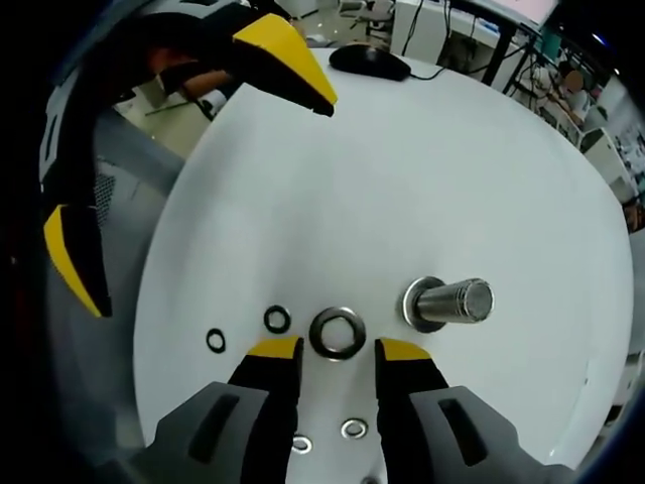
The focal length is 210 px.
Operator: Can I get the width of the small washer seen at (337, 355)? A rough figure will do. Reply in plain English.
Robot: Probably around 35 mm.
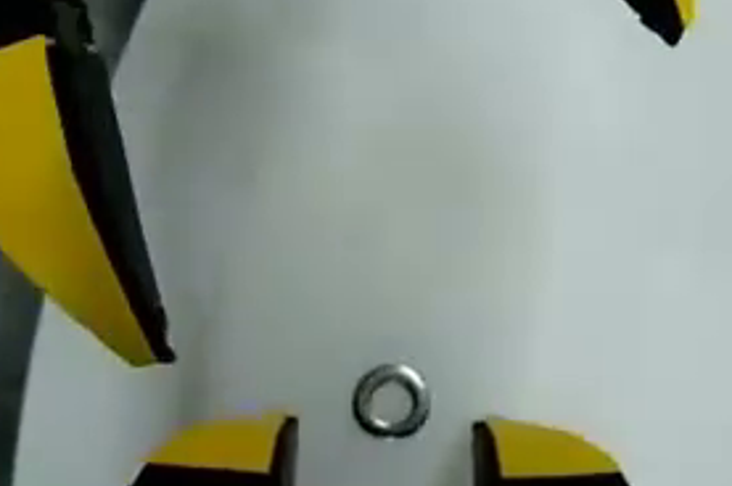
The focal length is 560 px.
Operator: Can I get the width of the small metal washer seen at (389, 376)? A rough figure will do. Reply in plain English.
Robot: Probably around 19 mm.
